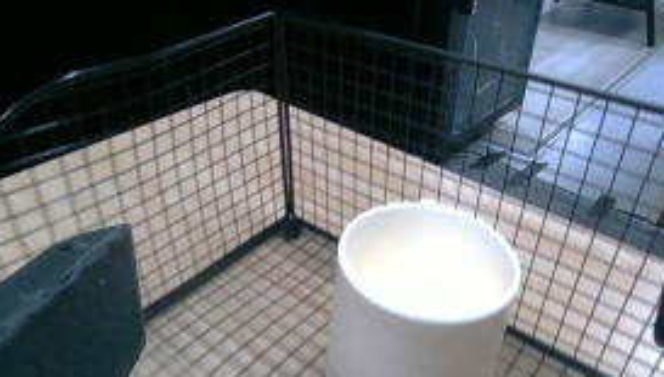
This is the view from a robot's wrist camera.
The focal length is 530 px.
Query: Does this frame include the cup? (yes/no)
Result: yes
Query: Tell me the distance from the viewpoint to the spot at pixel x=604, y=273. Answer in cm.
Result: 36.1cm
